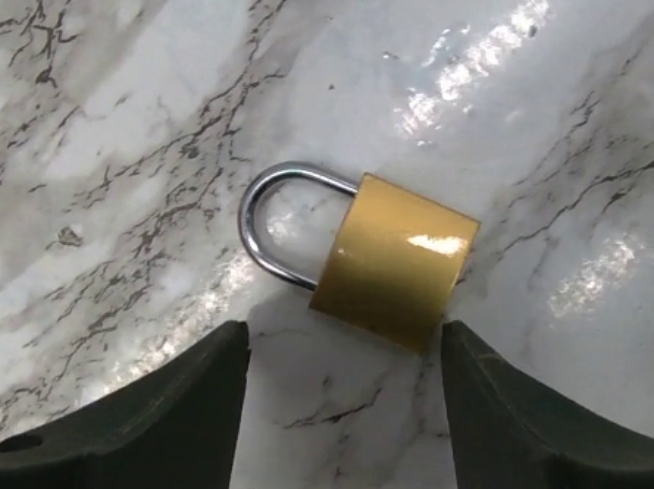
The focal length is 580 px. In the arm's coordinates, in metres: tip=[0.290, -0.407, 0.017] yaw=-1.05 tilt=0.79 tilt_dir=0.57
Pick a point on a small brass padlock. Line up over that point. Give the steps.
Small brass padlock: pixel (372, 256)
Going straight down, the gripper lands at: (345, 333)
Offset right in the picture ≈ 0.008 m
Offset up in the picture ≈ 0.022 m
Picture right, in the arm's axes = (cos(yaw), sin(yaw)) = (cos(-1.05), sin(-1.05)) = (0.498, -0.867)
Picture up, in the arm's axes = (-sin(yaw), cos(yaw)) = (0.867, 0.498)
Move = offset right × picture right + offset up × picture up = 0.008 × (0.498, -0.867) + 0.022 × (0.867, 0.498) = (0.023, 0.004) m
New position = tip + move = (0.290, -0.407) + (0.023, 0.004) = (0.313, -0.403) m
Distance to move = √(0.023² + 0.004²) = 0.023 m
Lined up to begin with (within 0.02 m)? 0.023 ≥ 0.02, so no
